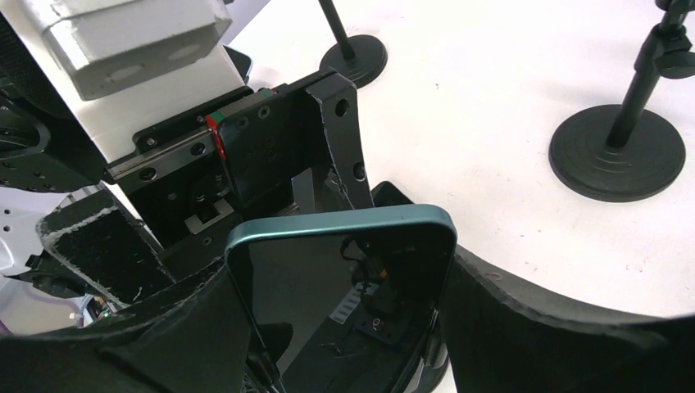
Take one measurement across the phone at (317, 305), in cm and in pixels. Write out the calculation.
Real size ≈ 6.8 cm
Opposite edges: (247, 311), (440, 295)
Apparent size = √((440 - 247)² + (311 - 295)²) = 194 px
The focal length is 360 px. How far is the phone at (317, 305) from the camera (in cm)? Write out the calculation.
Distance = focal length × real size / apparent size = 360 × 6.8 / 194 = 12.6 cm
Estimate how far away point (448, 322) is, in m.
0.123
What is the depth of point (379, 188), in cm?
43.5
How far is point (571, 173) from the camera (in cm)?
35.8
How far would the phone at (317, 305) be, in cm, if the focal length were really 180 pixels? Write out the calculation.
Distance = focal length × real size / apparent size = 180 × 6.8 / 194 = 6.3 cm
